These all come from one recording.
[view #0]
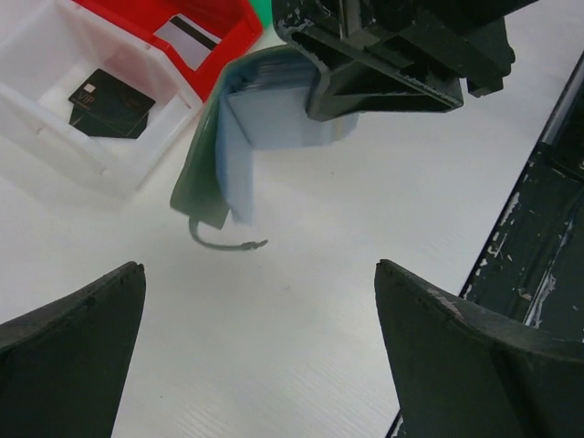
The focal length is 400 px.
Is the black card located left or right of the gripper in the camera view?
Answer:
left
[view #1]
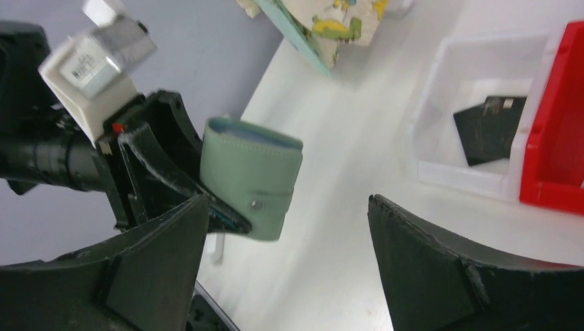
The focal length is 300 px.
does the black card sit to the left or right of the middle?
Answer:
right
